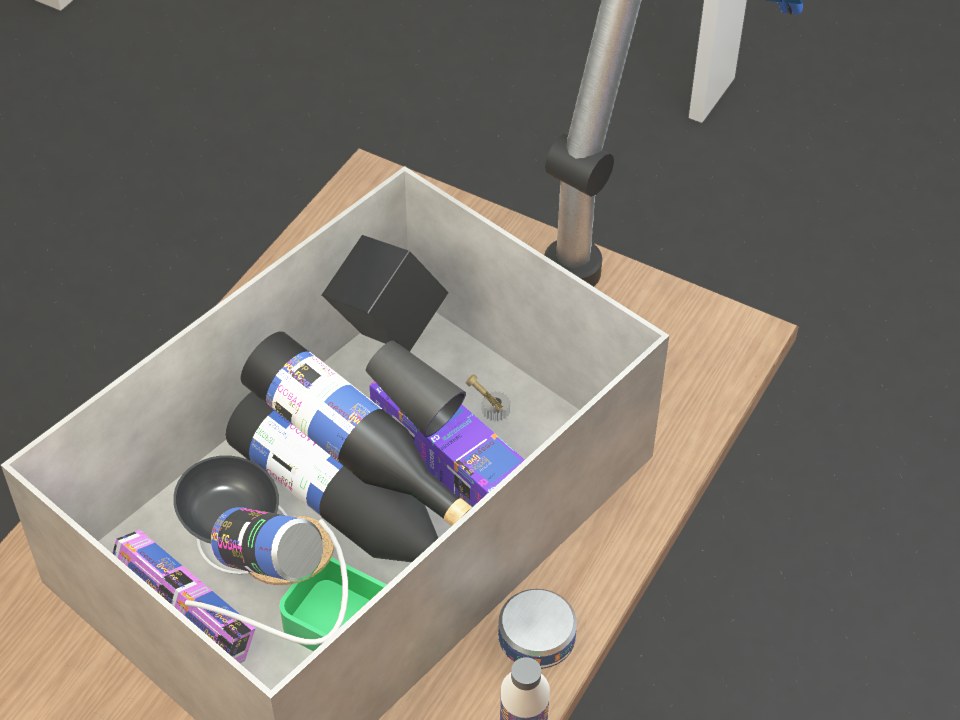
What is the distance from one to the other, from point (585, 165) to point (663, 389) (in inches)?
11.55

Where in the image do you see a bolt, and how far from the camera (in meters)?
(483, 391), 2.030 meters

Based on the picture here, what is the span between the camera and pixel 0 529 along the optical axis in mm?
2821

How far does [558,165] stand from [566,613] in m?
0.552

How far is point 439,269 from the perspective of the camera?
2.098 metres

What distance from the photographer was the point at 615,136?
11.333 feet

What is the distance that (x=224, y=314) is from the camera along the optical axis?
1.890 metres

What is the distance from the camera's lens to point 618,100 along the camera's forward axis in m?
3.526

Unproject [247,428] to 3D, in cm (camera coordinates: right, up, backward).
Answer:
(-26.7, -7.9, -194.8)

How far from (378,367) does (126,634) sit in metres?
0.405

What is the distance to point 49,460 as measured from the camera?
70.26 inches

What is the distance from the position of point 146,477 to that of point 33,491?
239 mm

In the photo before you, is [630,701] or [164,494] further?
[630,701]

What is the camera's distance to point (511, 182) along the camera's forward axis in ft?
11.042

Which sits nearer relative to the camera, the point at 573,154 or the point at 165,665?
the point at 165,665

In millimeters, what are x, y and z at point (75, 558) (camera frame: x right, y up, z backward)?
(-417, -205, -1747)

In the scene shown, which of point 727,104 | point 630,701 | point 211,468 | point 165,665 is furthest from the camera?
point 727,104

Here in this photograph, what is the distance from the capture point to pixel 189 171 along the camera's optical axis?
338.1 centimetres
